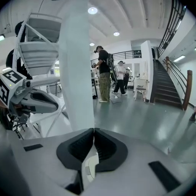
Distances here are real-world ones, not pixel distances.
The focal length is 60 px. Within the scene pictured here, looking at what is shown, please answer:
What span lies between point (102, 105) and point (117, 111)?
17.52 inches

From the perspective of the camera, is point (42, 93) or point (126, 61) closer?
point (42, 93)

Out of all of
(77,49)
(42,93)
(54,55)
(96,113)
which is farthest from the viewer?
(96,113)

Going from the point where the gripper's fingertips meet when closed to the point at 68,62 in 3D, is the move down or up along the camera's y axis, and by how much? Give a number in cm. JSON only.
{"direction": "up", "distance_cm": 32.9}

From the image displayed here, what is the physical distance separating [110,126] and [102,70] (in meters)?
1.39

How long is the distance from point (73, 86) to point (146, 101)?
2.27m

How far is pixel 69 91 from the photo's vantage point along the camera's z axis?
445 millimetres

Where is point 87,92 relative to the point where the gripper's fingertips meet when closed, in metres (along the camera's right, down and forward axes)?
(-0.092, -0.108, 0.480)

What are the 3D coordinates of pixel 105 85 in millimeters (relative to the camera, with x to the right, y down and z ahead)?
(203, -355, 1615)

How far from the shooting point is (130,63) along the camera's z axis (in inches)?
188.69

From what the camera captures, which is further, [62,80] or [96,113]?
[96,113]

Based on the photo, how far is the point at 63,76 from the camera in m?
0.45

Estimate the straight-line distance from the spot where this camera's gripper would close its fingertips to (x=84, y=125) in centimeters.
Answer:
60.4

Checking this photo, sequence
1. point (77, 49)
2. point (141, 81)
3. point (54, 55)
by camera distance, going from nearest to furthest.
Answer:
point (77, 49) < point (54, 55) < point (141, 81)

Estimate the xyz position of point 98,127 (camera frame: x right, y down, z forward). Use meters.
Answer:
(0.011, 0.433, 0.781)

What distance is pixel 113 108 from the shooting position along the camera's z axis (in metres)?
1.37

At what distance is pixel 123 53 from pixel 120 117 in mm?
6559

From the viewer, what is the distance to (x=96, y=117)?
104.8 cm

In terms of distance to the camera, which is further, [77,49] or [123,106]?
[123,106]

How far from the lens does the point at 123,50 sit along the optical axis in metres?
4.63

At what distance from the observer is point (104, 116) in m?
1.06

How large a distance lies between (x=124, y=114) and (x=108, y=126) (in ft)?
1.57

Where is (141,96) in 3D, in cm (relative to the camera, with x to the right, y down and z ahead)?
(205.1, -6.7, 234.4)

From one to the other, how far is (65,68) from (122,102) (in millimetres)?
1722

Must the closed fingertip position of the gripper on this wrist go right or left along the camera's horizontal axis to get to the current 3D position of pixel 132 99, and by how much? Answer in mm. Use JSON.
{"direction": "right", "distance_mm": 1326}

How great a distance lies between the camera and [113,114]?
1130 mm

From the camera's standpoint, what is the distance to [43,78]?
0.43 meters
